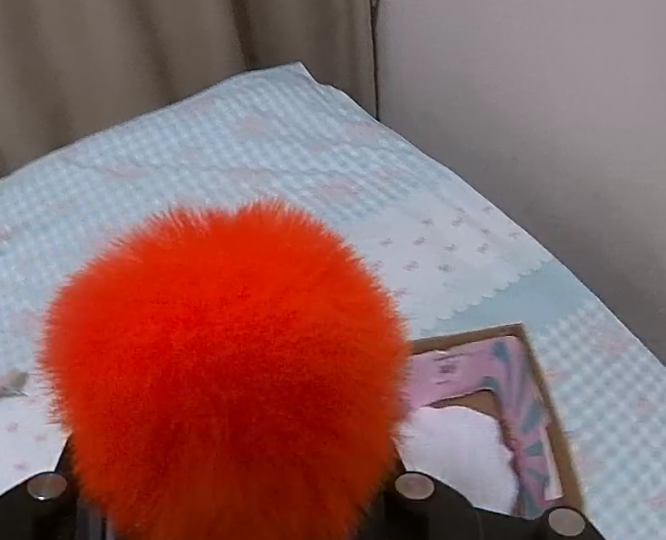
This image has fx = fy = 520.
* **point (39, 305) camera distance (metres):** 0.516
* **distance from point (169, 392) to point (647, 421) (metres):** 0.506
* **depth of point (299, 33) (metres):** 0.891
* **more distant of point (380, 96) / point (71, 229):** point (380, 96)
* **point (647, 421) camera depth (metres):** 0.423
* **point (403, 71) ↔ point (299, 33) distance (metres):** 0.205
* **point (39, 305) / point (71, 229) distance (metres):** 0.109
